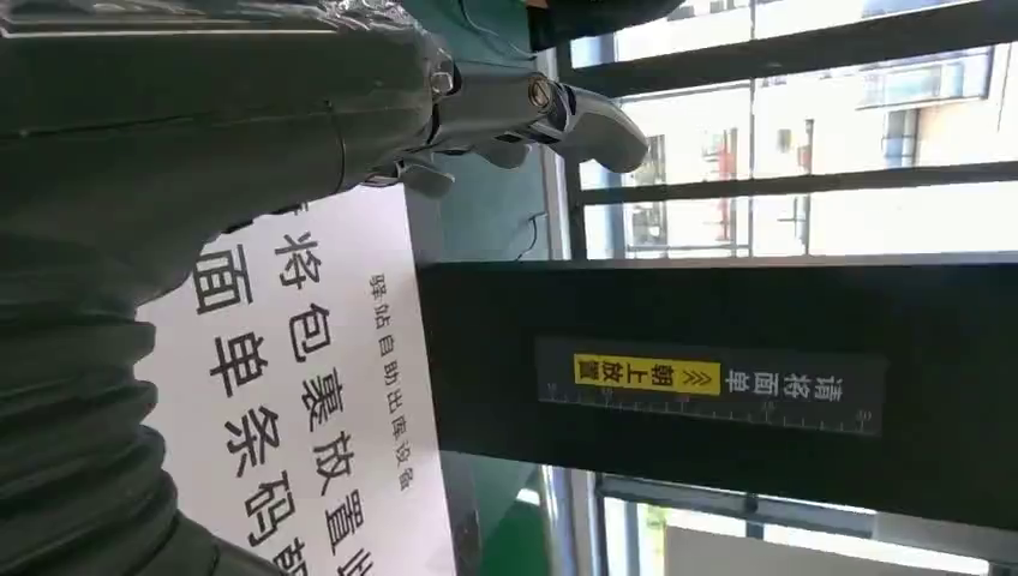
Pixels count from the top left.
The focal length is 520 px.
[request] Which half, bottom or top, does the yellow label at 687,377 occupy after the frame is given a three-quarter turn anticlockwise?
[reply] bottom
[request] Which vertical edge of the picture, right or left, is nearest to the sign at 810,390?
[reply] right
